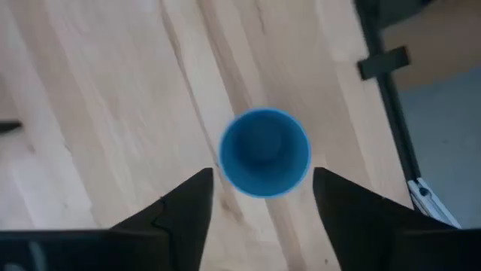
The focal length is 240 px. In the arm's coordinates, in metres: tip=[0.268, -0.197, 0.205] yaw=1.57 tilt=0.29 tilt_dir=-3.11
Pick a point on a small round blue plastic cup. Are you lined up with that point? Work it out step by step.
Small round blue plastic cup: pixel (264, 155)
Going straight down, the gripper lands at: (252, 142)
Error right in the image ≈ 0.017 m
Error up in the image ≈ -0.017 m
Image right, in the arm's axes = (cos(yaw), sin(yaw)) = (cos(1.57), sin(1.57)) = (0.001, 1.000)
Image up, in the arm's axes = (-sin(yaw), cos(yaw)) = (-1.000, 0.001)
Move = error right × image right + error up × image up = 0.017 × (0.001, 1.000) + (-0.017) × (-1.000, 0.001) = (0.017, 0.017) m
New position = tip + move = (0.268, -0.197) + (0.017, 0.017) = (0.285, -0.180) m
Length of the move = √(0.017² + 0.017²) = 0.024 m
Lined up (within 0.02 m)? 0.024 ≥ 0.02, so no
